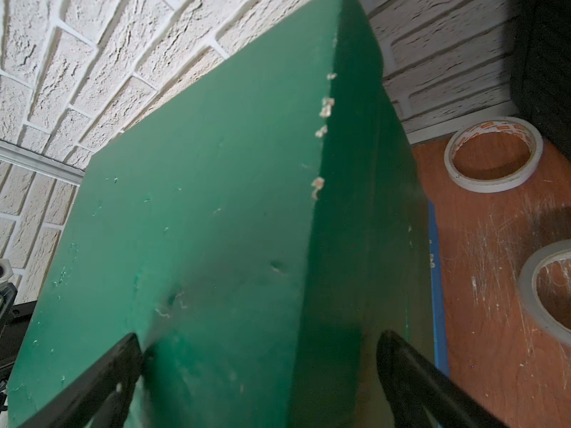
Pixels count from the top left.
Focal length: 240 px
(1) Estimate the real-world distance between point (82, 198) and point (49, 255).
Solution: approx 58.0 centimeters
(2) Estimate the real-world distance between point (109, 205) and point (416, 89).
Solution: approx 41.0 centimeters
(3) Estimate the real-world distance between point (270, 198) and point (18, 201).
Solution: approx 80.0 centimeters
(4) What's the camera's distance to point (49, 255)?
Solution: Depth: 57.3 centimeters.
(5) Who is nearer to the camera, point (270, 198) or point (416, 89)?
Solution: Point (270, 198), I think.
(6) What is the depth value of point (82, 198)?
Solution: About 20.2 centimeters from the camera.
